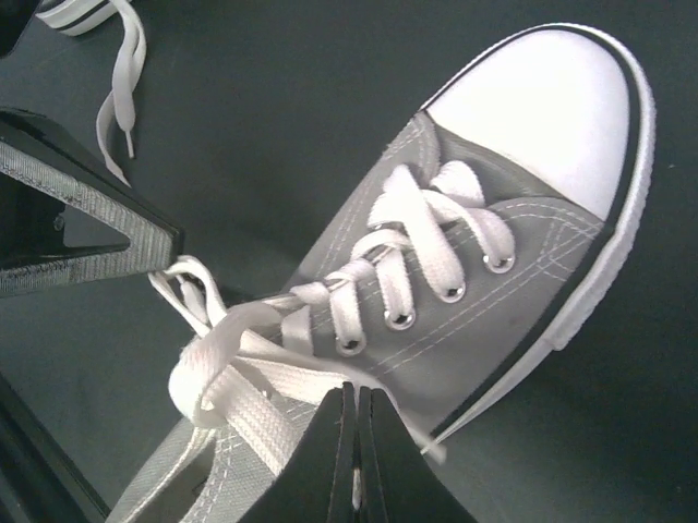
Quick one: the white toe cap seen at 543,102 narrower than 8 cm? Return a boolean. true
Which way does the white toe cap seen at 543,102 have to go in the picture to reach the shoe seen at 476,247? Up or down? down
